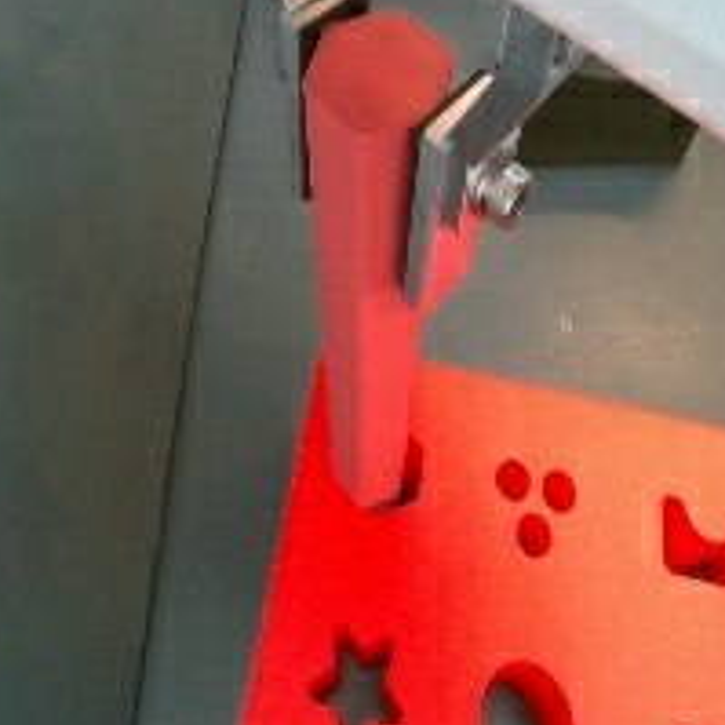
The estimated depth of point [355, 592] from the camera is 24.3 centimeters.
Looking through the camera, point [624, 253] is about 37.3 centimeters away.
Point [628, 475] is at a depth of 26.2 centimeters.
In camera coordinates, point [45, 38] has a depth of 31.0 centimeters.
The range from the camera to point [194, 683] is 27.5 centimeters.
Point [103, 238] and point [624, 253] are 32.0 centimeters apart.
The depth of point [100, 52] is 33.7 centimeters.
